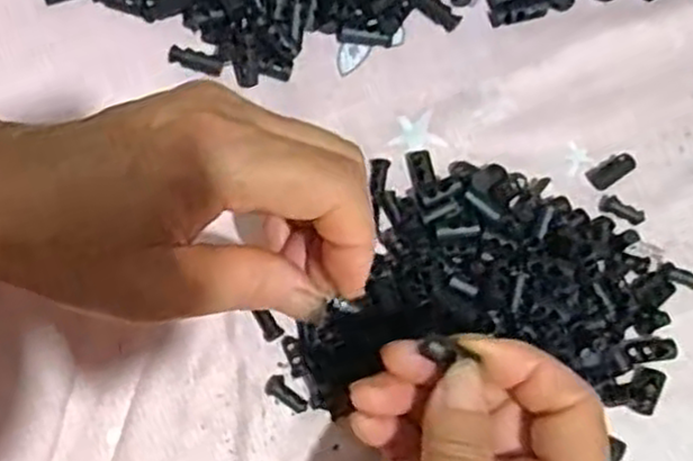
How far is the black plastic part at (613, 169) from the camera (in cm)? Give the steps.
Edge pixels: (590, 184), (632, 156)
True size ≈ 2.2 cm
Apparent size = √((632 − 590)² + (184 − 156)²) = 50 px
Focal length ≈ 800 px
Depth = focal length × true size ÷ apparent size = 800 × 2.2 ÷ 50 = 35.2 cm
